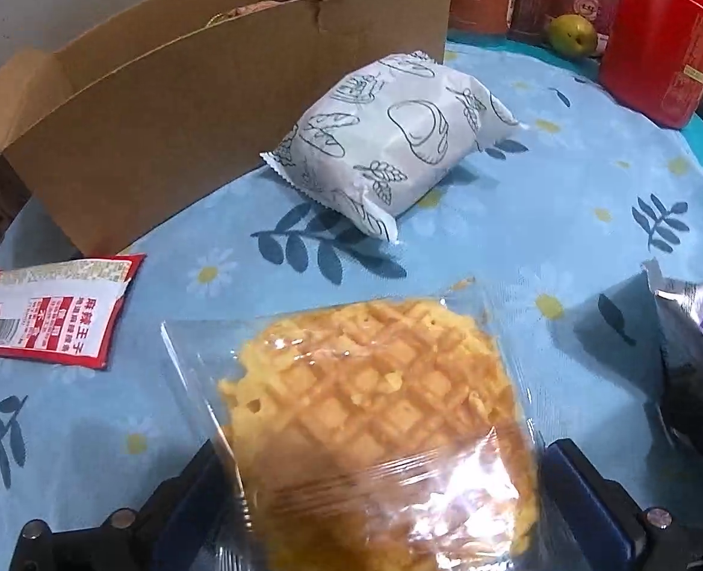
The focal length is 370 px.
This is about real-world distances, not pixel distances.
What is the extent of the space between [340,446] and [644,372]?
0.386 ft

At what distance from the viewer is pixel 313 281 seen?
0.463ft

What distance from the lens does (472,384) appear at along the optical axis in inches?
3.56

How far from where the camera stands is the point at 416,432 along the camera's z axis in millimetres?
83

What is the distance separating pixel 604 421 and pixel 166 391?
0.156 m

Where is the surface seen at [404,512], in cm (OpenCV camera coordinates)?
(1.2, 5.3, 7.4)

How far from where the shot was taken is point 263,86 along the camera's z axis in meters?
0.147

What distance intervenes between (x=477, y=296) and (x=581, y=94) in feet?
0.767

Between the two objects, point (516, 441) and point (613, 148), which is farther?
point (613, 148)

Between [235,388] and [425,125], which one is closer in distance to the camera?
[235,388]

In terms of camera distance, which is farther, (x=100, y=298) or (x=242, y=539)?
(x=100, y=298)

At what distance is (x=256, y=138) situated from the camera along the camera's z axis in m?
0.169

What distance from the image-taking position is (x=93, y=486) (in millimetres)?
95

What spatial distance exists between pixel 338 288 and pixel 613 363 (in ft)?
0.356

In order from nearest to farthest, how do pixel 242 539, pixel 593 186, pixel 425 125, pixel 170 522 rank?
pixel 170 522 < pixel 242 539 < pixel 425 125 < pixel 593 186

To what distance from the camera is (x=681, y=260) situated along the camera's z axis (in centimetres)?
13.4

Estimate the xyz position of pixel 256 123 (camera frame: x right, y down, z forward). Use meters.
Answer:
(-0.046, -0.078, 0.161)

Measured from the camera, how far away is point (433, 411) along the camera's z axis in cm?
8.6

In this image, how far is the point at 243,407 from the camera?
89mm

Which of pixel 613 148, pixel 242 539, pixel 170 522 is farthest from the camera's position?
pixel 613 148

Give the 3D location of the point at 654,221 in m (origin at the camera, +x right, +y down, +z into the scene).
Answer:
(0.162, -0.042, 0.149)

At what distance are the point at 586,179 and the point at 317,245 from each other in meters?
0.147
